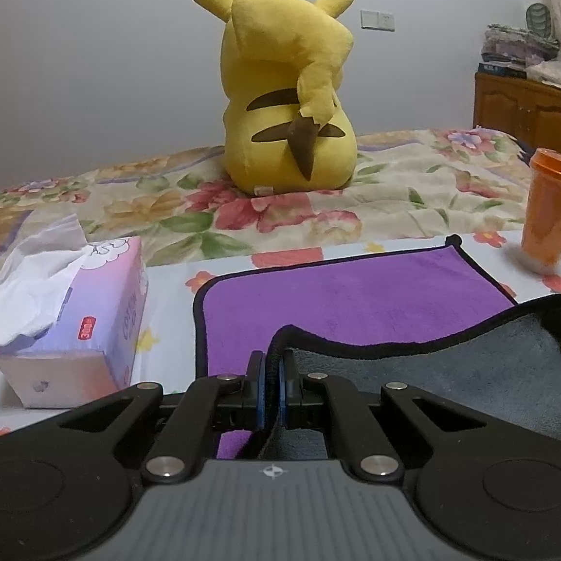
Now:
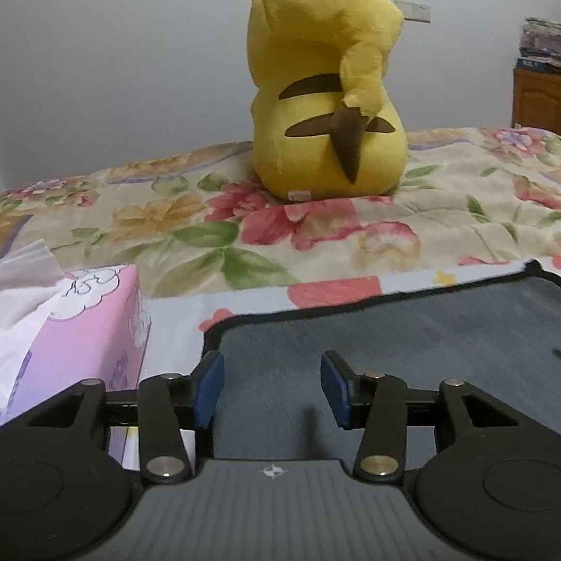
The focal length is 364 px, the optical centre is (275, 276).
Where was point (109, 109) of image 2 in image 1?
[90, 115]
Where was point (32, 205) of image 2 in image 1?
[31, 202]
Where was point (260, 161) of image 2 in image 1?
[230, 162]
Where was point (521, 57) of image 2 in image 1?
[482, 61]
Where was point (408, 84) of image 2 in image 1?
[372, 89]
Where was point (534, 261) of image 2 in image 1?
[455, 235]
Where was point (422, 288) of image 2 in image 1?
[354, 254]
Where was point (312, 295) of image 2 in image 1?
[270, 260]
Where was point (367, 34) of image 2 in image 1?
[319, 55]
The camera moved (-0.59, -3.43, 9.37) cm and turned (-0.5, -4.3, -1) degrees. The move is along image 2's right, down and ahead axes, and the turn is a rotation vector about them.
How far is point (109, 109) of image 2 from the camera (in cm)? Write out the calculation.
Same point in image 1: (90, 115)
Lens distortion: too large to triangulate
Depth by eye ≈ 126.3 cm
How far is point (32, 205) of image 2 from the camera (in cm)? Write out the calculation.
Same point in image 1: (31, 202)
Lens distortion: too large to triangulate
Depth by eye ≈ 53.6 cm
